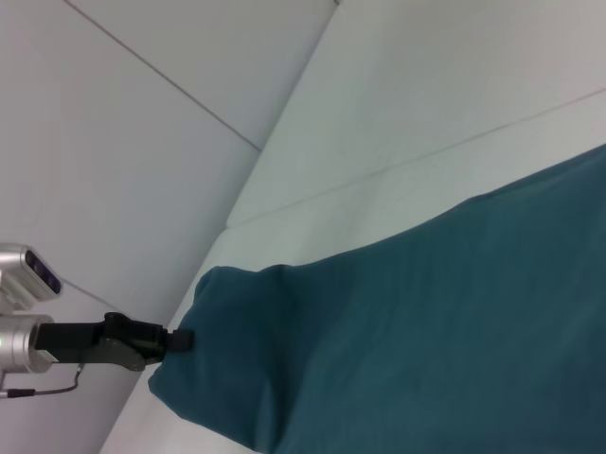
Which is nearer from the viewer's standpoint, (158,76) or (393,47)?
(393,47)

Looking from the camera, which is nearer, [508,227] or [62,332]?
[508,227]

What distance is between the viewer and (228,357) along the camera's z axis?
559mm

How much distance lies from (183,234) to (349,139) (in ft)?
1.344

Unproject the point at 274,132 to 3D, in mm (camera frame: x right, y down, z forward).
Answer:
(-69, -198, 1164)

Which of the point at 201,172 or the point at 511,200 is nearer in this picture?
the point at 511,200

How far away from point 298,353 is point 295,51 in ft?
2.888

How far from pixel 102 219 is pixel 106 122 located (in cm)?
17.6

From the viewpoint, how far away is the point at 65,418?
93.2 cm

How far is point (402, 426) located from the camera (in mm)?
390

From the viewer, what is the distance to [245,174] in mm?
1157

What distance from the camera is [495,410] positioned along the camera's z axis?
13.27 inches

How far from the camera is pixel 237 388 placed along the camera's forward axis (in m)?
0.545

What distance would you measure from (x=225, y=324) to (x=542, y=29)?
0.440 metres

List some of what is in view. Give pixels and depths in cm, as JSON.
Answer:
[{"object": "pale wall", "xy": [143, 85], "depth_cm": 107.3}, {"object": "shirt", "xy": [445, 331], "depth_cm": 41.0}]

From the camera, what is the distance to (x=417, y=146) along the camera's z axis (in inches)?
25.89

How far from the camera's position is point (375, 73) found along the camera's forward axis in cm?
89.8

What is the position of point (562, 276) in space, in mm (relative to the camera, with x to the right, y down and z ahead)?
(159, 29, 362)
